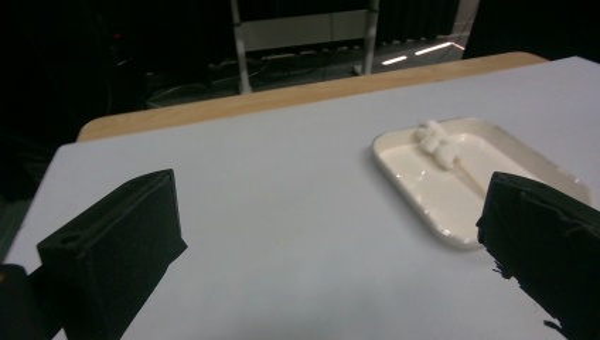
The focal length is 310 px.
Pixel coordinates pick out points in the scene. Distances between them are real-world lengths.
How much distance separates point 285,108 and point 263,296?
0.866 feet

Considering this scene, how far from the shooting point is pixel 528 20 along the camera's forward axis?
1125mm

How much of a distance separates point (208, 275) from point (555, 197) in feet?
0.71

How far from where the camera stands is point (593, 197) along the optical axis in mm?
276

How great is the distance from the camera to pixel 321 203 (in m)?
0.28

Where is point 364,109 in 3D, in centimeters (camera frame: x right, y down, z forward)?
(8.5, -8.0, 40.8)

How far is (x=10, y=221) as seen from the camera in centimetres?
107.8

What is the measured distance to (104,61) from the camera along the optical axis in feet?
3.86

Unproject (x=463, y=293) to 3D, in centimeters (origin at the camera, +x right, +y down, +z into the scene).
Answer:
(11.4, 8.6, 21.3)

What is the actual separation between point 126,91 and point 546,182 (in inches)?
60.75

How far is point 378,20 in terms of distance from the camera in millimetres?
2057

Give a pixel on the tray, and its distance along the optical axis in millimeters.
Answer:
[453,203], 276 millimeters

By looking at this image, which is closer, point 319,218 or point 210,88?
point 319,218

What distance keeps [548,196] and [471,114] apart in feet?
1.22

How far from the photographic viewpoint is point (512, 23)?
1199 millimetres

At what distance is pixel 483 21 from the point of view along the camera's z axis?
1376 mm

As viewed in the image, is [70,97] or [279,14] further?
[279,14]

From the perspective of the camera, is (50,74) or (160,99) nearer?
(50,74)
